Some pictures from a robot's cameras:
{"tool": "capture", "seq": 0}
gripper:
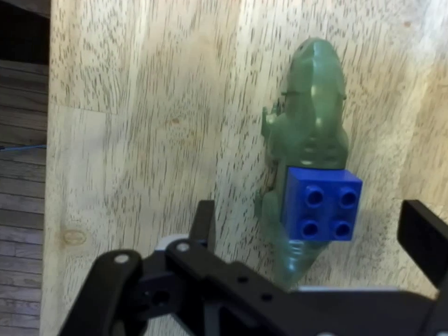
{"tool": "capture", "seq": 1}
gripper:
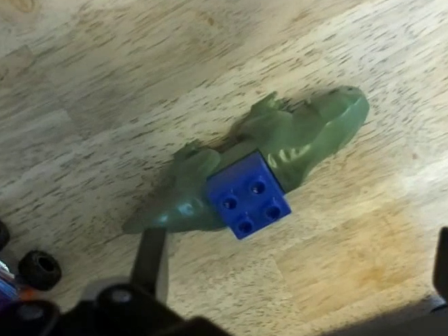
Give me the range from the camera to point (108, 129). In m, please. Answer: Point (108, 129) sits about 0.307 m away.
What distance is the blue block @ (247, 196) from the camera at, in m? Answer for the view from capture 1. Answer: Around 0.247 m.
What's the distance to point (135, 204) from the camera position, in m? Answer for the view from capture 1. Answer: Looks like 0.326 m.
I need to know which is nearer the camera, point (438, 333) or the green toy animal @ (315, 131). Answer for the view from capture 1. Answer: Looks like the green toy animal @ (315, 131).
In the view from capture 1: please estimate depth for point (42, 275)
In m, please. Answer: The camera is 0.316 m from point (42, 275).
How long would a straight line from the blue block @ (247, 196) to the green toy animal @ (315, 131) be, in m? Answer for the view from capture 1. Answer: Best guess: 0.053 m.
